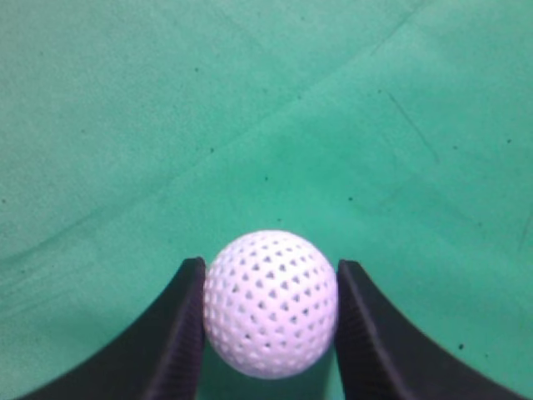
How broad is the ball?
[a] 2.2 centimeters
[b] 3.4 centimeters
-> b
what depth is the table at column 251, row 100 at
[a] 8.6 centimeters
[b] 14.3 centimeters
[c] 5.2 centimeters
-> b
